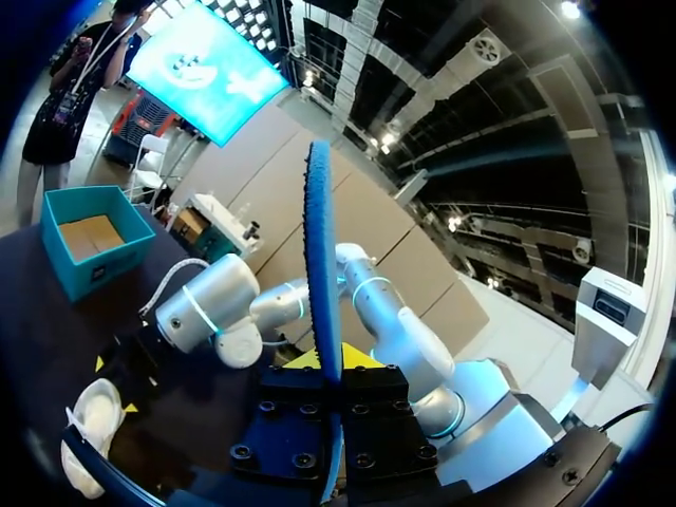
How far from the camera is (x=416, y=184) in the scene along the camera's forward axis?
645.4 cm

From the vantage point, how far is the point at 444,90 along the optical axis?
3.095 m

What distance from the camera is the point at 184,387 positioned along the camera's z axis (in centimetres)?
41.9

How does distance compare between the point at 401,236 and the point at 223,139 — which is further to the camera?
the point at 401,236

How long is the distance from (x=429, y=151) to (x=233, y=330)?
23.846ft

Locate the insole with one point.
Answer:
(319, 254)

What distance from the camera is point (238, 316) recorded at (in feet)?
1.144

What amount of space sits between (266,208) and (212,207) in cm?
60.2

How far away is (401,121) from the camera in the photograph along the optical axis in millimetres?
4978

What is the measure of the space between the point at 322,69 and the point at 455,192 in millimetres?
5837

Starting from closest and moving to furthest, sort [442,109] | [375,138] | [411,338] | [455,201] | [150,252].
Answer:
1. [411,338]
2. [150,252]
3. [442,109]
4. [455,201]
5. [375,138]

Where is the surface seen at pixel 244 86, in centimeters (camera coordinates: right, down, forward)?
(-58.6, -110.6, 102.2)

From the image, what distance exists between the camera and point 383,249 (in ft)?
6.858

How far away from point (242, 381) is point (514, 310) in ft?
10.165

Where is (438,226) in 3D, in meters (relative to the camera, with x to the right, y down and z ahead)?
(3.768, -1.183, 7.535)

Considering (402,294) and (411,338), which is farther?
(402,294)

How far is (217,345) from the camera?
32.7cm

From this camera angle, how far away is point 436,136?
523.5 centimetres
